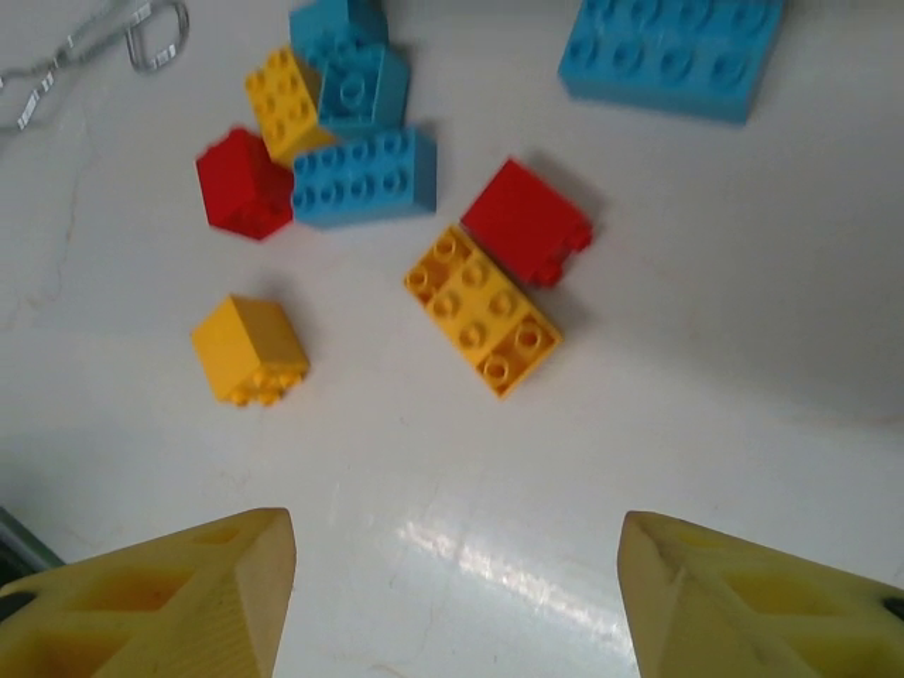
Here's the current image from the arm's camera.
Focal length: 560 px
Question: If you push the small yellow block located at (284, 91) toward the centre of the photo, on which side of it are you, right or left?
Answer: left

Question: If the small yellow block located at (284, 91) and the red block located at (523, 222) are sorted by x with reverse=True, which ends up last, the red block located at (523, 222) or the small yellow block located at (284, 91)?
Answer: the small yellow block

Question: In the horizontal range covered by the yellow lego located at (252, 356) and the red block located at (523, 222), is the yellow lego located at (252, 356) at the right or left end?
Answer: left

Question: Would rotating the camera to the left push the yellow lego located at (252, 356) further from the centre of view?
Answer: no

